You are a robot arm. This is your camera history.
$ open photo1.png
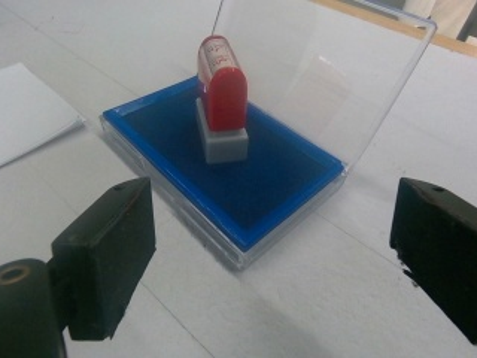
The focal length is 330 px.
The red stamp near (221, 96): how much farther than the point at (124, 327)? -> Roughly 2.4 cm.
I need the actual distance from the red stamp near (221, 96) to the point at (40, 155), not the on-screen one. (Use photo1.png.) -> Roughly 12.4 cm.
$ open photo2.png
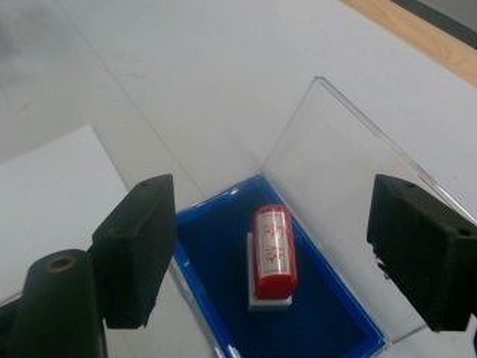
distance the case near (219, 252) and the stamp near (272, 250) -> Roughly 5.9 cm.
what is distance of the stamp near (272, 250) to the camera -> Roughly 15.7 cm.
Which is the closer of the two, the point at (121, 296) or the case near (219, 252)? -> The point at (121, 296).
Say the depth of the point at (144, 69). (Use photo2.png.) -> Roughly 32.5 cm.
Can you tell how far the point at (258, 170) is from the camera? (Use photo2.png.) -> Roughly 26.1 cm.
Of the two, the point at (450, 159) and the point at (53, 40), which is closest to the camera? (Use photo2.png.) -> The point at (450, 159).
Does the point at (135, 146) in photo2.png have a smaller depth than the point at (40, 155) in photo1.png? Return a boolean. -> False
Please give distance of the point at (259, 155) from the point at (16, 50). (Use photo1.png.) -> Roughly 25.7 cm.
